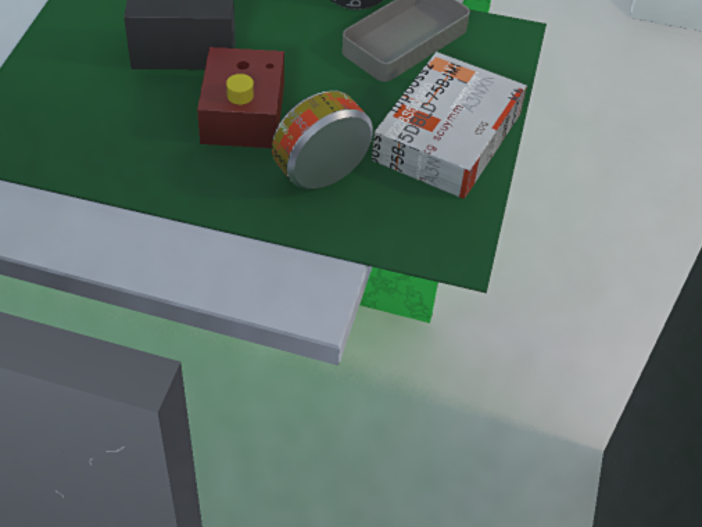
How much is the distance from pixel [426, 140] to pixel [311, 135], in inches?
4.4 inches
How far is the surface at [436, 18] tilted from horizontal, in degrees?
1 degree
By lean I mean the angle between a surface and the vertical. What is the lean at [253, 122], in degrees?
0 degrees
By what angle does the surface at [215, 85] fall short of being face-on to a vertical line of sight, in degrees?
0 degrees
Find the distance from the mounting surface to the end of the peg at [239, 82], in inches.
0.6 inches
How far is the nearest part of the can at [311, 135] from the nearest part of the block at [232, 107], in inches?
1.2 inches
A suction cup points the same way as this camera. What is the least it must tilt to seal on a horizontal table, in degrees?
39 degrees
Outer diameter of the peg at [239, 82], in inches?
0.9 inches
